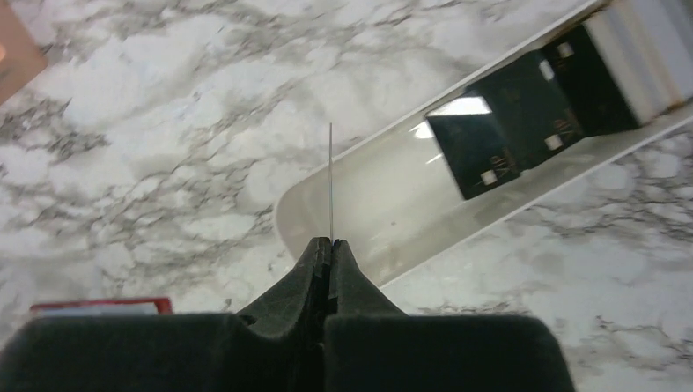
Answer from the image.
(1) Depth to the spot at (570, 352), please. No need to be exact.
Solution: Close to 356 mm.
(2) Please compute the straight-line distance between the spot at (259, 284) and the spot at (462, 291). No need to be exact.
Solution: About 197 mm.
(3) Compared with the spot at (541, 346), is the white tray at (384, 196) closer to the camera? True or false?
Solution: false
